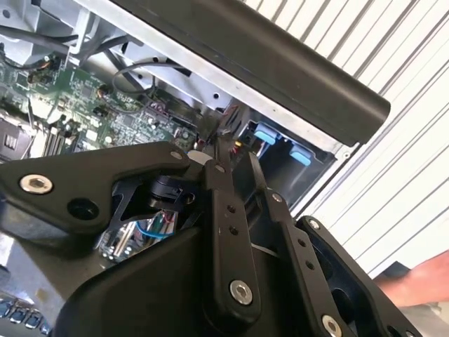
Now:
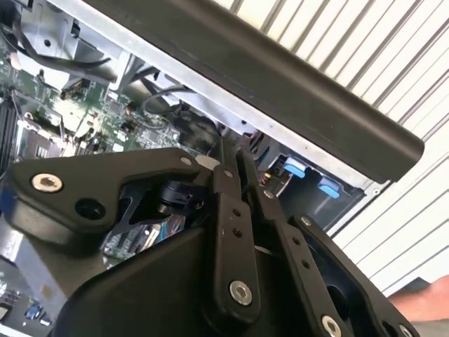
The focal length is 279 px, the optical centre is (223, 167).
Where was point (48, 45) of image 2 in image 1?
[8, 15]
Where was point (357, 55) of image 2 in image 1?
[329, 35]
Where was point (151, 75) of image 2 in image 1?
[119, 46]
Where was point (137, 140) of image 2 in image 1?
[111, 125]
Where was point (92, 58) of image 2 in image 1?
[58, 32]
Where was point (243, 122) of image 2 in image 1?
[216, 96]
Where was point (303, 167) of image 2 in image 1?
[274, 134]
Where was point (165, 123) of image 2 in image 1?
[139, 107]
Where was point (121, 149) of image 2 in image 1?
[95, 135]
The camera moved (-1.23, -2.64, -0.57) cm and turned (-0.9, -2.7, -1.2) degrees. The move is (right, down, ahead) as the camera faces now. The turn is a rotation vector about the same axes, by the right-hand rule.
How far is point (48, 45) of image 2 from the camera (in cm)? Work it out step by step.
Match in image 1: (8, 15)
Lens distortion: small
With the camera's turn undone = (8, 15) rotated by (0.9, 2.7, 1.2) degrees = (30, 10)
Parallax in y = 10 - 45 = -35 px
Pixels from centre = 10 - 167 = -157 px
Depth = (focal length * move down - pixels from centre * move ahead) / parallax = (279 * (-2.64) - (-157) * (-0.57)) / (-35) = (-736.56 - 89.49) / (-35) = -826.05 / (-35) = 23.6 cm
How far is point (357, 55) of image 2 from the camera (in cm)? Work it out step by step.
Match in image 1: (329, 35)
Lens distortion: small
With the camera's turn undone = (329, 35) rotated by (0.9, 2.7, 1.2) degrees = (348, 29)
Parallax in y = 29 - 55 = -26 px
Pixels from centre = 29 - 167 = -138 px
Depth = (focal length * move down - pixels from centre * move ahead) / parallax = (279 * (-2.64) - (-138) * (-0.57)) / (-26) = (-736.56 - 78.66) / (-26) = -815.22 / (-26) = 31.4 cm
